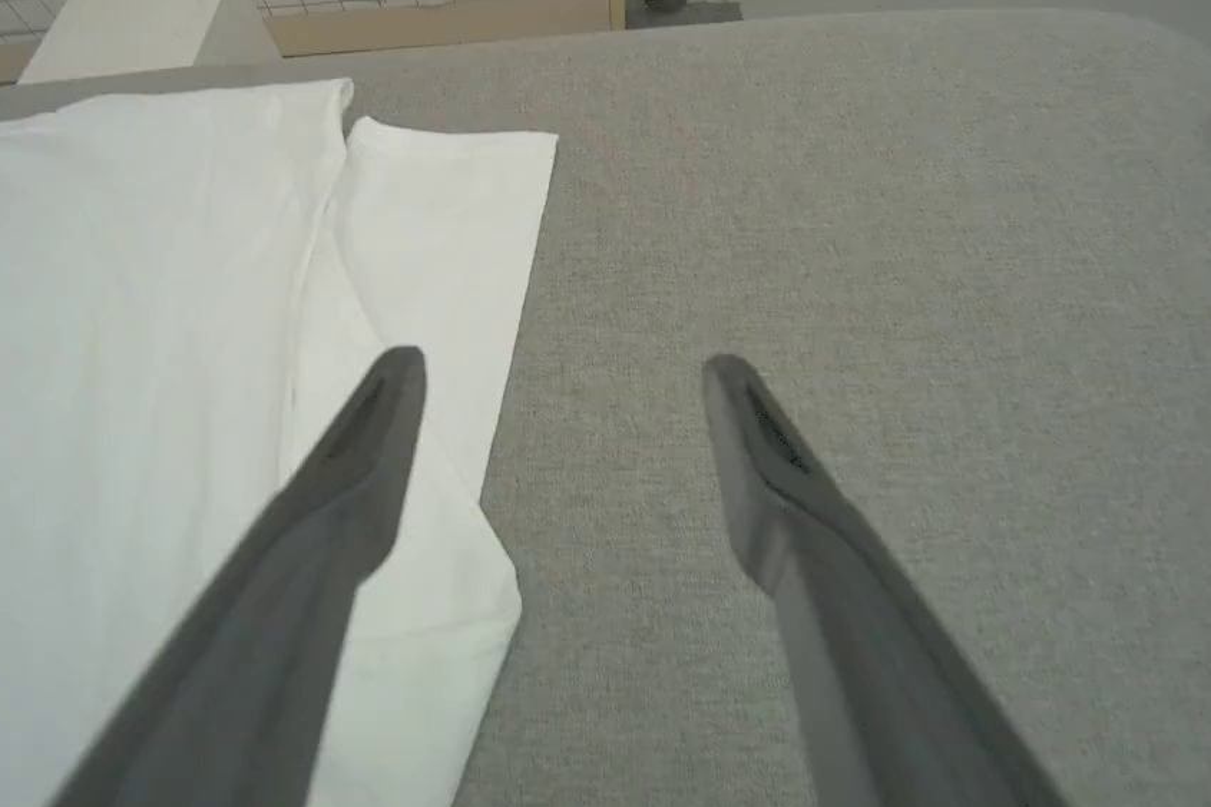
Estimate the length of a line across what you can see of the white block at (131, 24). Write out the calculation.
Actual size ≈ 25.0 cm
Edge pixels: (47, 32), (259, 13)
Size in pixels = sqrt((259 - 47)^2 + (32 - 13)^2) = 213 px
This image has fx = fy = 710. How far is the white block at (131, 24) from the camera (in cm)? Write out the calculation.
Distance from the camera = focal length * actual size / size in pixels = 710 * 25.0 / 213 = 83.3 cm
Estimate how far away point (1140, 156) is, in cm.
31.1
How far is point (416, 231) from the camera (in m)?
0.316
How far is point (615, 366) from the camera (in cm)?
27.1
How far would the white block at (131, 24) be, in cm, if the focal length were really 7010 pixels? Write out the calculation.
Distance from the camera = focal length * actual size / size in pixels = 7010 * 25.0 / 213 = 822.8 cm
